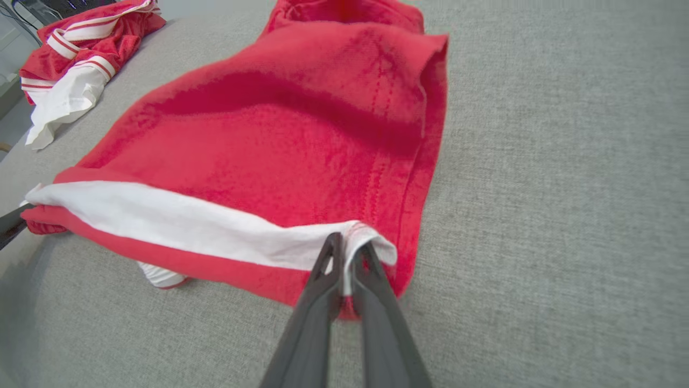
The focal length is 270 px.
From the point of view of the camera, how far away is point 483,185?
0.127 meters

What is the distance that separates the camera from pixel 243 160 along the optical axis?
0.154m

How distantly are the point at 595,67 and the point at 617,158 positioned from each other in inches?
2.58

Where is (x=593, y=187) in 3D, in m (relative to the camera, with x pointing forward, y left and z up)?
(0.114, -0.111, 0.012)

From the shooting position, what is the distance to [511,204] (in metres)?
0.119

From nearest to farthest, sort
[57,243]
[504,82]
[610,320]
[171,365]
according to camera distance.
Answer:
[610,320] → [171,365] → [504,82] → [57,243]

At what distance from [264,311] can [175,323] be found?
0.179 ft

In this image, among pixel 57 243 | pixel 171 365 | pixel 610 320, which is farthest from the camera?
pixel 57 243

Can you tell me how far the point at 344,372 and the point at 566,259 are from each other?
0.329 feet

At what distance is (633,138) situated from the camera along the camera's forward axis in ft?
0.390

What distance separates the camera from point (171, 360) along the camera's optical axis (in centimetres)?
13.2

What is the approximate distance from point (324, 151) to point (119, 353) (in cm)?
16.3

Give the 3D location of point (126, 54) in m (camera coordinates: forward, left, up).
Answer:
(0.338, 0.288, 0.212)

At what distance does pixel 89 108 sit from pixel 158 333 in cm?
30.8

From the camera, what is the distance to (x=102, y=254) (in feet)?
0.589

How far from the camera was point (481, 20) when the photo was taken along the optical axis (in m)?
0.186

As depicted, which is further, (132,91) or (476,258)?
(132,91)

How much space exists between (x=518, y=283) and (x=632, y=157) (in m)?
0.083

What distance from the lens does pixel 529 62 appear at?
15.6 cm

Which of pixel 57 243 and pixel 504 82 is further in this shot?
pixel 57 243

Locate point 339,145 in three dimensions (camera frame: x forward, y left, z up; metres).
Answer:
(0.142, 0.003, 0.037)

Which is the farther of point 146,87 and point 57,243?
point 146,87

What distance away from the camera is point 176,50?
1.029ft
